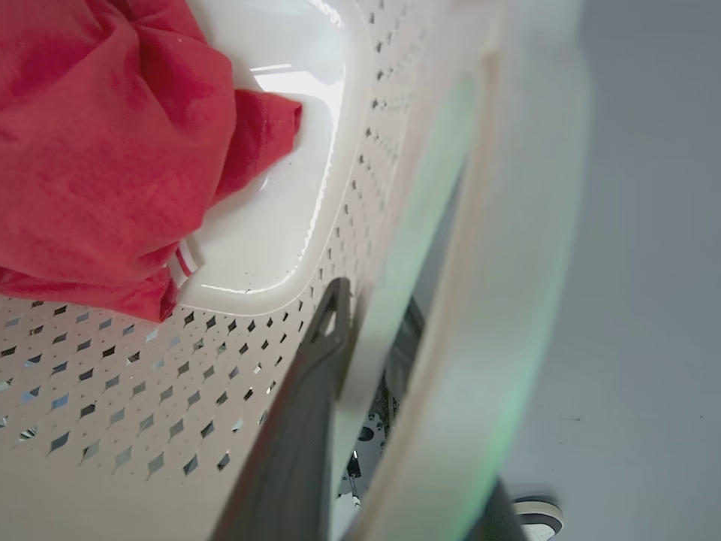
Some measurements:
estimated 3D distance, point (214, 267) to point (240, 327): 0.040 m.
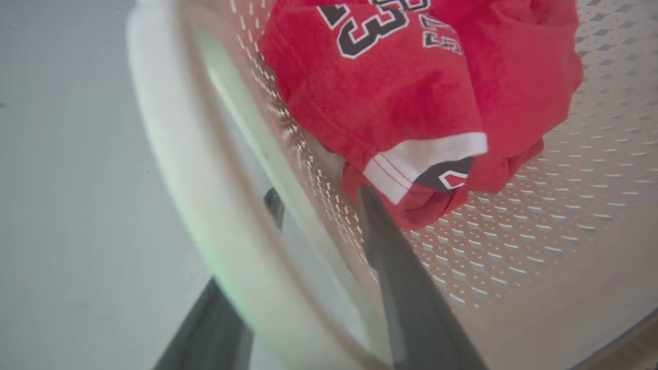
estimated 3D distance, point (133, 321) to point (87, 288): 0.052 m.
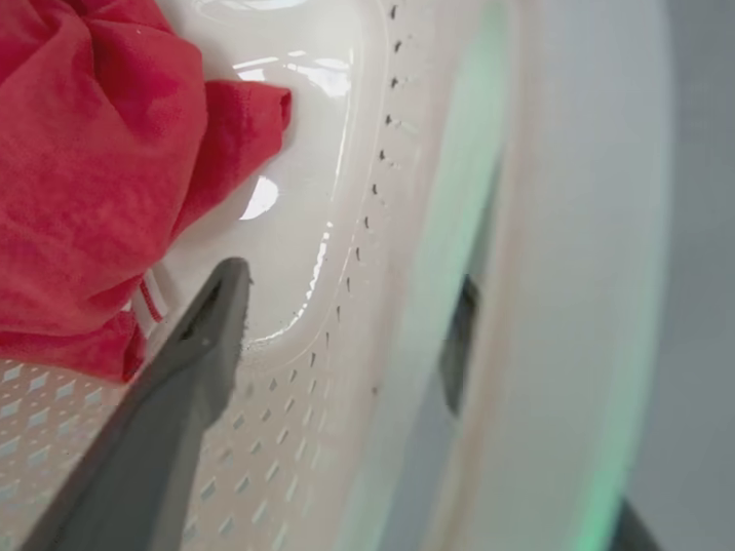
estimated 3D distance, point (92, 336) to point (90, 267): 0.050 m.
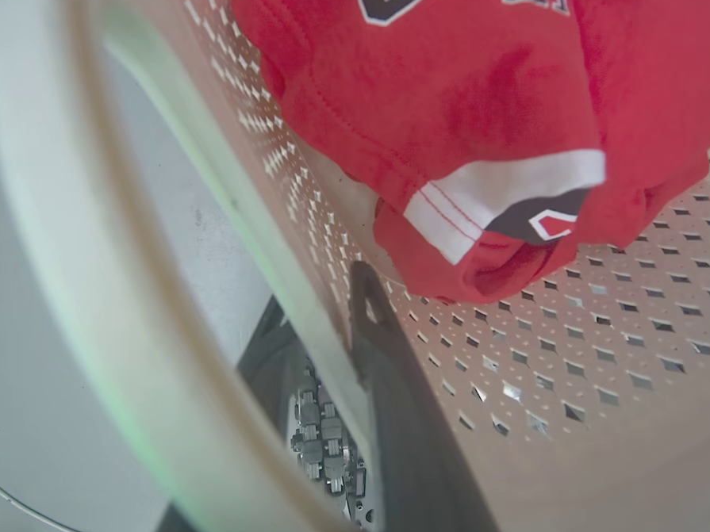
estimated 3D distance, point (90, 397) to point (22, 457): 0.153 m.
